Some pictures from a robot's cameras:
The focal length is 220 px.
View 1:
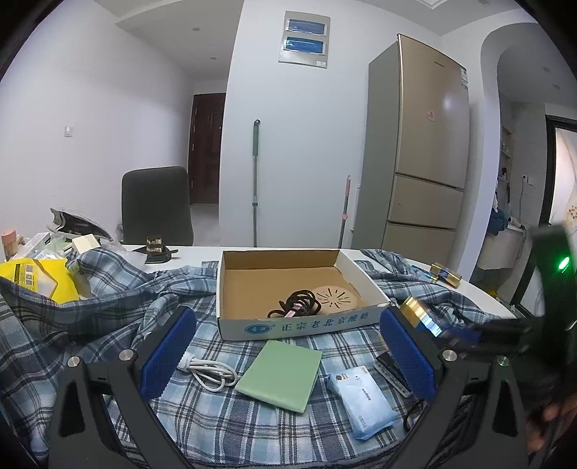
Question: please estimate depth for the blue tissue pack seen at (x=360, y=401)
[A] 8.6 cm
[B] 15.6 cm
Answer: B

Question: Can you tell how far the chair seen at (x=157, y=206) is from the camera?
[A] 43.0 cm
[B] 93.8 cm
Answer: B

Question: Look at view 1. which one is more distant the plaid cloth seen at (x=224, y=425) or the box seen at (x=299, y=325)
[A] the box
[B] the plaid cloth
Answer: A

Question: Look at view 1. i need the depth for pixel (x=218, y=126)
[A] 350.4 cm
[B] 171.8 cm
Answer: A

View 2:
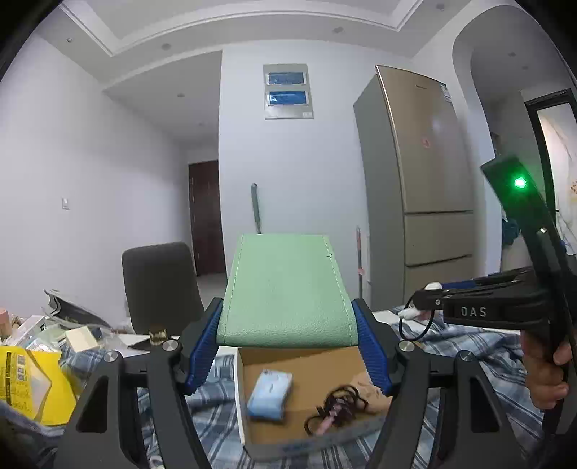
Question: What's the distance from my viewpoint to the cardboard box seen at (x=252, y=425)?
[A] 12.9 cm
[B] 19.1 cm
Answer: B

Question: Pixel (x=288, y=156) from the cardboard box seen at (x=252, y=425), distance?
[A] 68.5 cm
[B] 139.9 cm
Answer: B

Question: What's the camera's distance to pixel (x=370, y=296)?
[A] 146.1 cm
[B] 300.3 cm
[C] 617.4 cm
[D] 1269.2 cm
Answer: A

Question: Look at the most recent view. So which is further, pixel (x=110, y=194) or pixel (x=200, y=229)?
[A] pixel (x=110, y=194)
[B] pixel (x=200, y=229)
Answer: B

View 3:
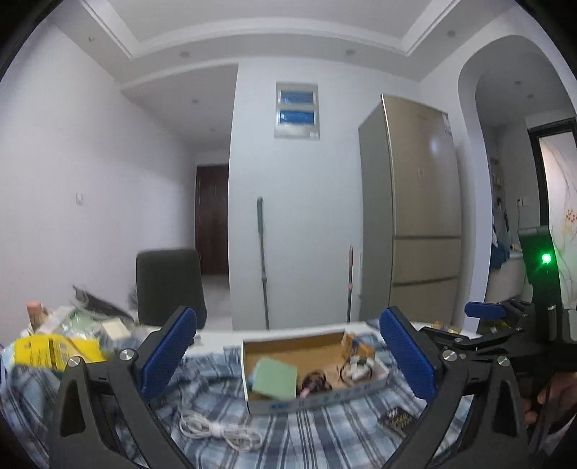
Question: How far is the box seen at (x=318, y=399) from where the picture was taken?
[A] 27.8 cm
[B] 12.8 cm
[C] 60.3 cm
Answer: A

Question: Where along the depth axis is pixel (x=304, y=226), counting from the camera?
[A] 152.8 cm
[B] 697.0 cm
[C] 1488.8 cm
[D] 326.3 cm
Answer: A

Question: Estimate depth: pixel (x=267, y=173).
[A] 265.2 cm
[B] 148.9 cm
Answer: B

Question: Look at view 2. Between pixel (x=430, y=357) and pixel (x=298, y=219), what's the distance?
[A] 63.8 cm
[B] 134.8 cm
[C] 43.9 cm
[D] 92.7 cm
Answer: B

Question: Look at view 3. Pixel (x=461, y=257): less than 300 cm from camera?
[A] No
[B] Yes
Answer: B

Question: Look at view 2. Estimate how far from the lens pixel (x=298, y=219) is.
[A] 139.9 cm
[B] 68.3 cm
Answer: A

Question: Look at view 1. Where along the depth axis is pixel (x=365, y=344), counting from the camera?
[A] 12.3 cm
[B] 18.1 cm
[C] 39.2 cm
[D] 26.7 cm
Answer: D

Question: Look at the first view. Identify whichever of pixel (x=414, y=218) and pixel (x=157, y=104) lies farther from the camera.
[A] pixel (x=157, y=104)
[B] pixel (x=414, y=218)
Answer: A

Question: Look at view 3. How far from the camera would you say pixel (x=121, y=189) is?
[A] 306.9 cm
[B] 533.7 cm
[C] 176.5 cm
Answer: C

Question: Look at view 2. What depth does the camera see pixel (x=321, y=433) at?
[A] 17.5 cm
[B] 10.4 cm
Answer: A

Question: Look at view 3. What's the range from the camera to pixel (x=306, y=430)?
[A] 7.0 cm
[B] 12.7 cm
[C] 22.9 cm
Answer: C

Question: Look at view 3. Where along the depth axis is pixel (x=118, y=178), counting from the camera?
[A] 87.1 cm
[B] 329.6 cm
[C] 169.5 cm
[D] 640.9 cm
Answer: C

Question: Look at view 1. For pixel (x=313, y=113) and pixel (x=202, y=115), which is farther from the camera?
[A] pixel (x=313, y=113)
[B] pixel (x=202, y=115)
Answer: B

